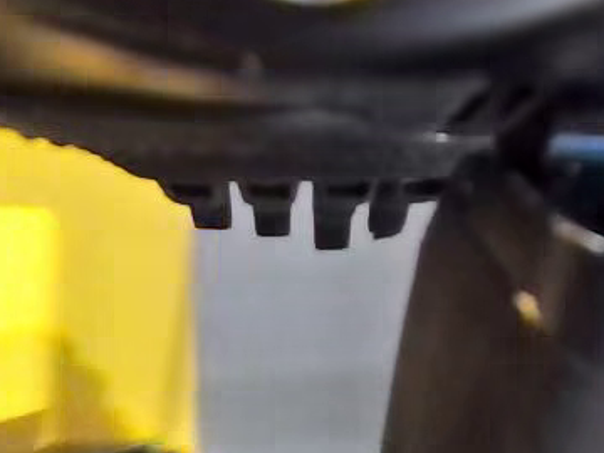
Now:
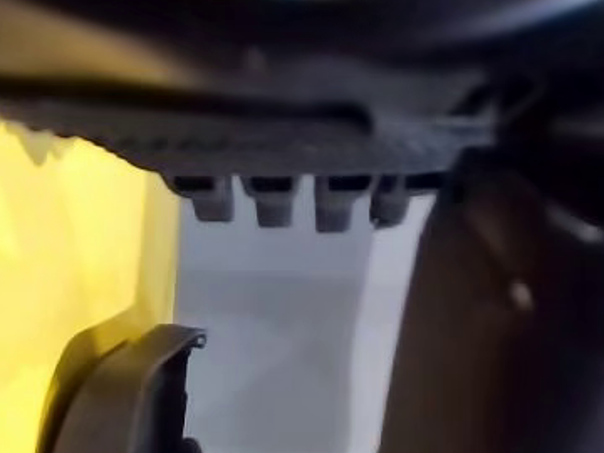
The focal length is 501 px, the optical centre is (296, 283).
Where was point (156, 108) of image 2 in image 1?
on the gripper
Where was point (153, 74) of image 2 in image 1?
on the gripper
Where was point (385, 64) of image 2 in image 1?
on the gripper
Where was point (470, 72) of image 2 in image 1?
on the gripper
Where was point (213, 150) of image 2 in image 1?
on the gripper
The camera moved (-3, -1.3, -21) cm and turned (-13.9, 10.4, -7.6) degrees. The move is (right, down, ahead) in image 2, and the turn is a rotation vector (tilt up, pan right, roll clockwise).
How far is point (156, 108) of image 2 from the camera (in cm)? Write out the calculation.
In image 1: it moves with the camera, so can't triangulate
Depth ~ 5.3 cm
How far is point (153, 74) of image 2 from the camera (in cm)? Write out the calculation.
In image 1: it moves with the camera, so can't triangulate
Depth ~ 4.8 cm
